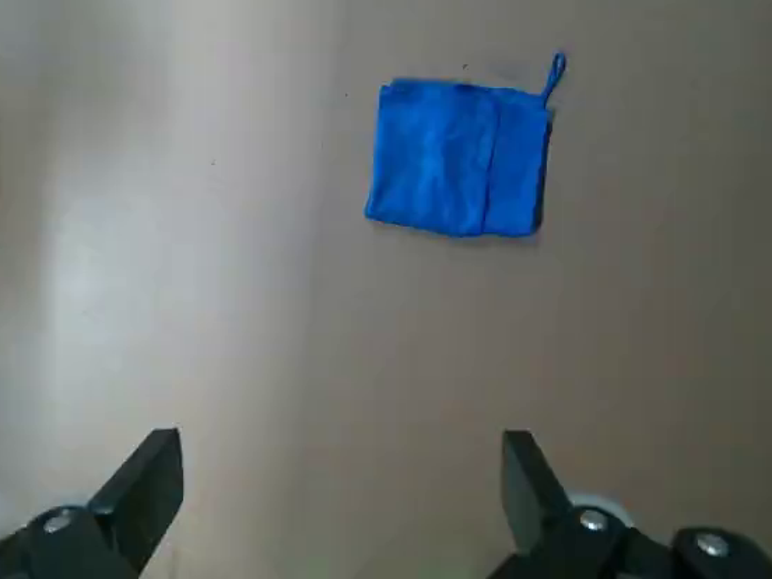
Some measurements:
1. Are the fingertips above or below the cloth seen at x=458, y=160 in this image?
Below.
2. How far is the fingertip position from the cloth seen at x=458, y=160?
430 mm.
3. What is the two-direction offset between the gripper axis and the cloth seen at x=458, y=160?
Right 91 mm; up 95 mm.
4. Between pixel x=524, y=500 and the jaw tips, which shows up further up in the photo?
The jaw tips.
